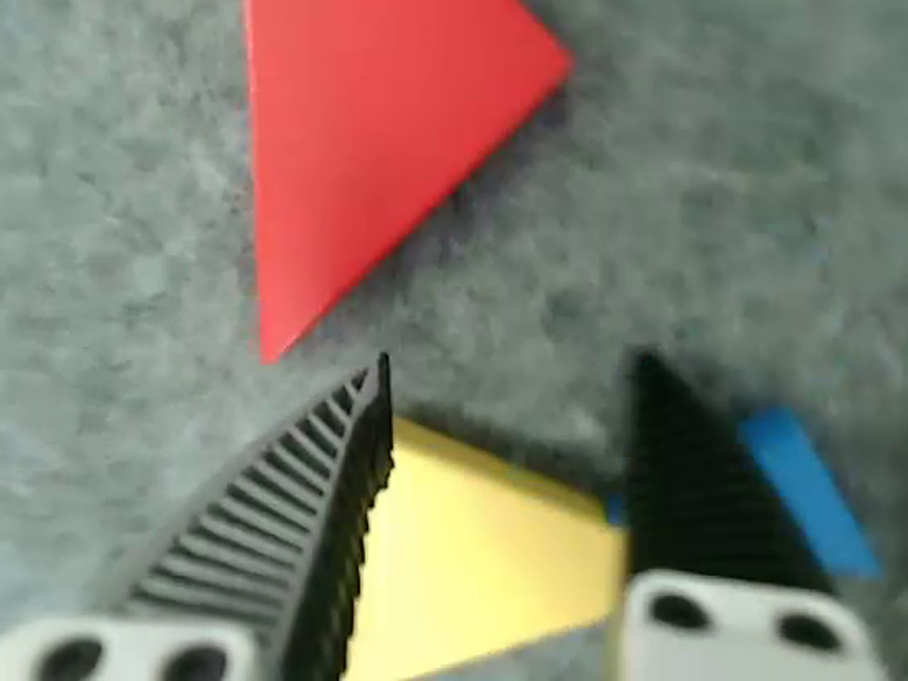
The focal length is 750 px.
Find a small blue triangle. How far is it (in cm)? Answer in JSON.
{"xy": [810, 492], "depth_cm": 11.1}
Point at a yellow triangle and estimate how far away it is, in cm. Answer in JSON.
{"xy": [481, 558], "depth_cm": 12.4}
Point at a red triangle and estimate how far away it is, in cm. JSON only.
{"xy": [367, 74], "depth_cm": 10.0}
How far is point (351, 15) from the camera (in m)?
0.098
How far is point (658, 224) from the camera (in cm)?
11.2
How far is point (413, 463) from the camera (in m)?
0.118
